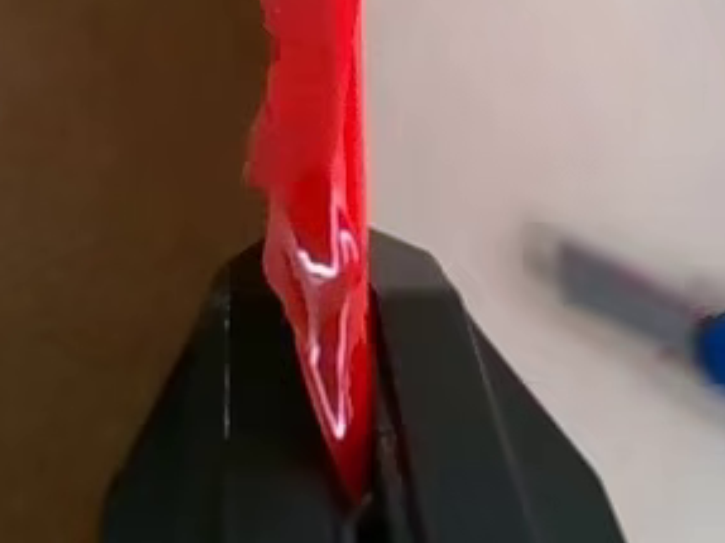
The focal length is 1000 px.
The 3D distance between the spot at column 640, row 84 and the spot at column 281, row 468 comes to 4.4 inches.
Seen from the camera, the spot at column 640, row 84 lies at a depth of 6.1 inches.
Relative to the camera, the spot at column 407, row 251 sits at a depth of 3.1 inches.
